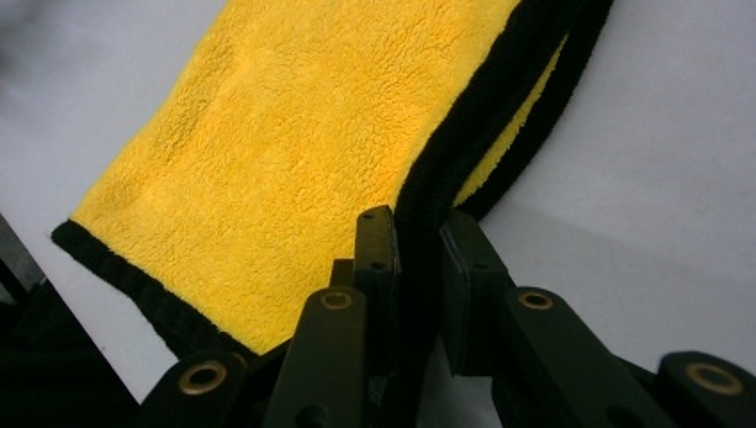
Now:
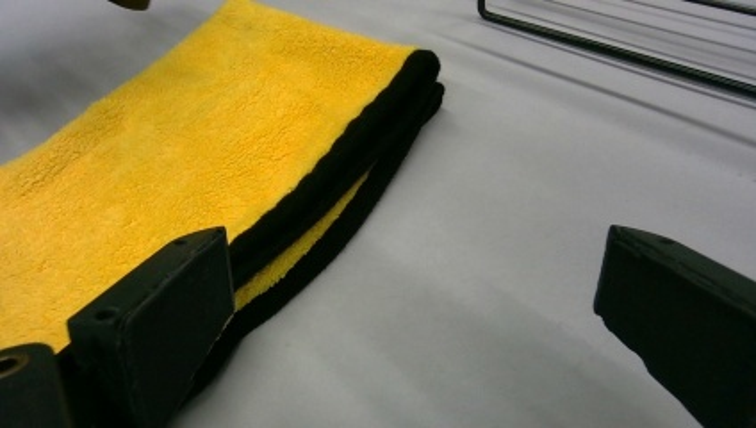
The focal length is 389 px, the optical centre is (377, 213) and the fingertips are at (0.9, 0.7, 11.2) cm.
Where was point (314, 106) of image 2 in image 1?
out of view
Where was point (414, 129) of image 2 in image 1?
out of view
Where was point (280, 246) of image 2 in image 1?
[488, 140]
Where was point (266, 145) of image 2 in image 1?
[426, 33]
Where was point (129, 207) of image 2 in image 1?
[288, 146]
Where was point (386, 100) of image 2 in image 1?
out of view
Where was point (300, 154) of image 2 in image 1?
[474, 29]
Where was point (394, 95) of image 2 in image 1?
out of view
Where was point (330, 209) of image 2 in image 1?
[534, 85]
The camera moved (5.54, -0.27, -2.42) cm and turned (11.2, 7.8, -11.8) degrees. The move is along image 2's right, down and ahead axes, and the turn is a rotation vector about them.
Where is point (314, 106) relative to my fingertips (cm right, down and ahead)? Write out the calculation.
In image 1: out of view, so can't triangulate
Depth ≈ 17.4 cm
Right of the camera = (x - centre x) × depth / focal length = (314 - 377) × 17.4 / 389 = -2.8 cm
Down from the camera = (y - centre y) × depth / focal length = (106 - 213) × 17.4 / 389 = -4.8 cm
Offset = (right, down, depth) - fingertips = (-2.8, -4.8, 17.4) - (0.9, 0.7, 11.2) = (-3.7, -5.5, 6.2) cm
If I closed now, would that point be between the fingertips? no
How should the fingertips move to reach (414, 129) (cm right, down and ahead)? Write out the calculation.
In image 1: out of view, so can't triangulate
Depth ≈ 17.0 cm
Right of the camera = (x - centre x) × depth / focal length = (414 - 377) × 17.0 / 389 = 1.6 cm
Down from the camera = (y - centre y) × depth / focal length = (129 - 213) × 17.0 / 389 = -3.7 cm
Offset = (right, down, depth) - fingertips = (1.6, -3.7, 17.0) - (0.9, 0.7, 11.2) = (0.7, -4.4, 5.8) cm
If I closed now, would that point be between the fingertips? no
